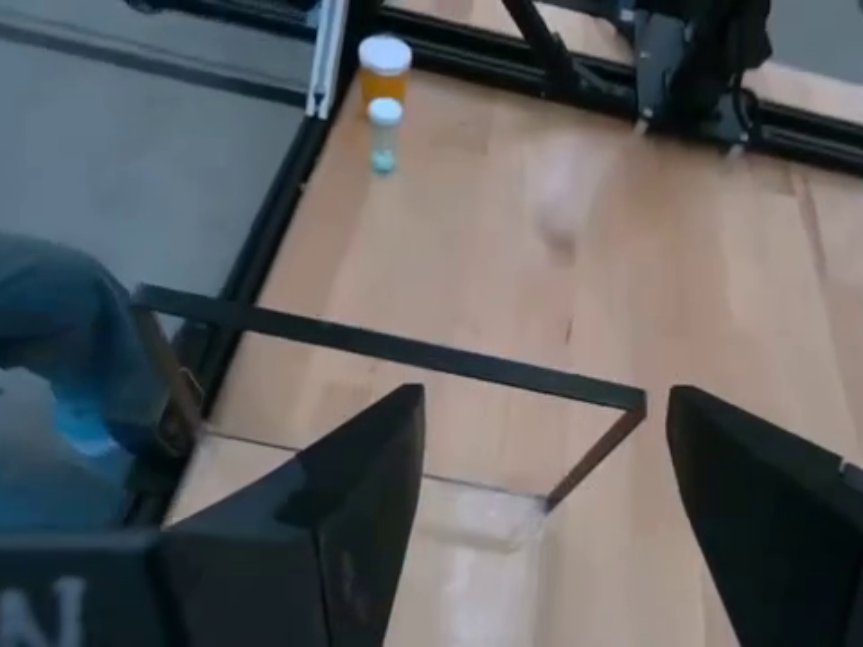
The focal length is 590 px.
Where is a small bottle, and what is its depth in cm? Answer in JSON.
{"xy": [383, 106], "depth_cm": 47.7}
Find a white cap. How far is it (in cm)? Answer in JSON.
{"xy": [383, 53], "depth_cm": 50.8}
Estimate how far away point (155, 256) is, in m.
1.282
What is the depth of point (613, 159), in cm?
59.2
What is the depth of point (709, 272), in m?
0.528
